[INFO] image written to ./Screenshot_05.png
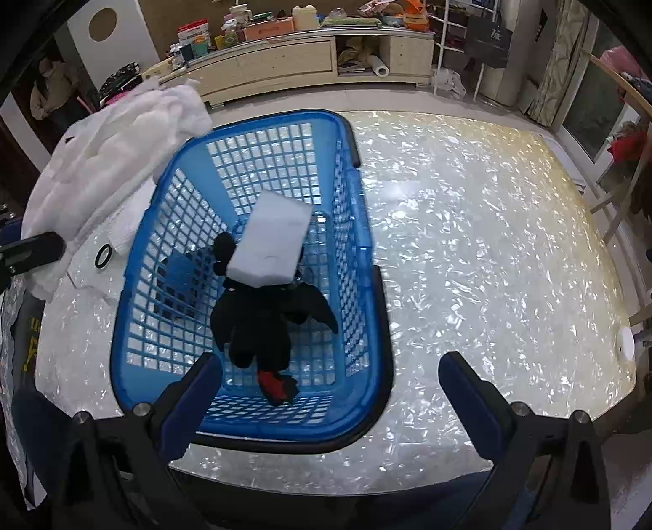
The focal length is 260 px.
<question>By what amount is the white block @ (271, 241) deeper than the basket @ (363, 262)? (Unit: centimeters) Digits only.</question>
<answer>6.6</answer>
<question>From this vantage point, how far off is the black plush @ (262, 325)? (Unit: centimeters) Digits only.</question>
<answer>21.4</answer>
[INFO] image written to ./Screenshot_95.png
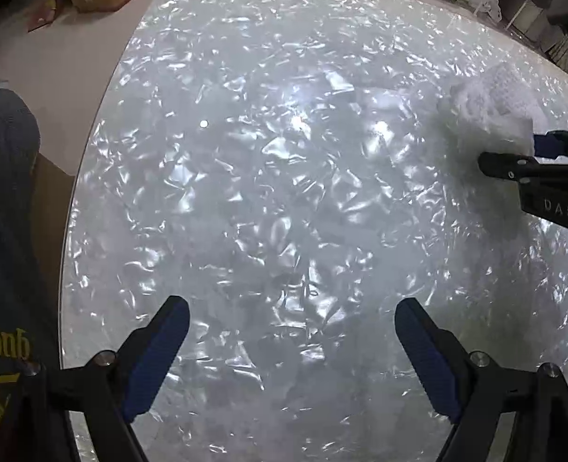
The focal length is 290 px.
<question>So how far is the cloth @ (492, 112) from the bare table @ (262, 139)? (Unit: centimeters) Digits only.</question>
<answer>17.2</answer>
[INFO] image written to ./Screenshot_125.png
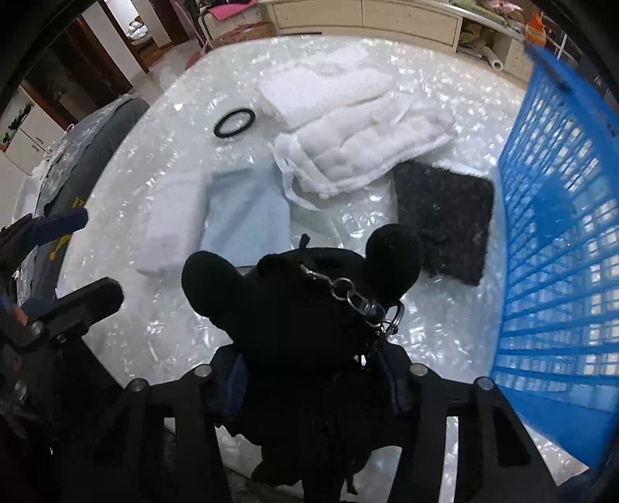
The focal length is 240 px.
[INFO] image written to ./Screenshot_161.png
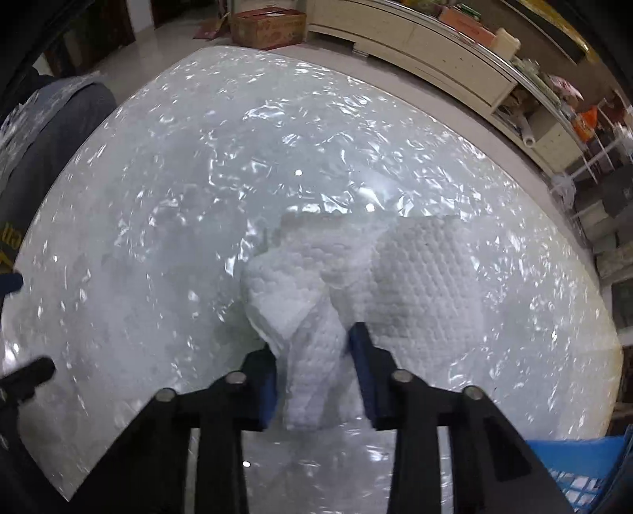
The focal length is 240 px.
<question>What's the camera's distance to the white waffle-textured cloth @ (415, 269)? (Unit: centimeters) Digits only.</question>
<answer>10.5</answer>
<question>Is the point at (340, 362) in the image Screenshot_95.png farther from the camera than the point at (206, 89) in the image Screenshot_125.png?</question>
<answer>no</answer>
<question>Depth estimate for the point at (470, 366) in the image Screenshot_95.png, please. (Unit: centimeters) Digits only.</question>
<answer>6.5</answer>
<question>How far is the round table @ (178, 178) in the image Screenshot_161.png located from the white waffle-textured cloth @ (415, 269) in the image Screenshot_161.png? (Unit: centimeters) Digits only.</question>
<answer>16.3</answer>
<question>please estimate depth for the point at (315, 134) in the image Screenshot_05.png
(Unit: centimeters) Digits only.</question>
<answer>23.6</answer>
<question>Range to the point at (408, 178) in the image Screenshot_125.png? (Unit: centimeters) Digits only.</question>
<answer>15.7</answer>
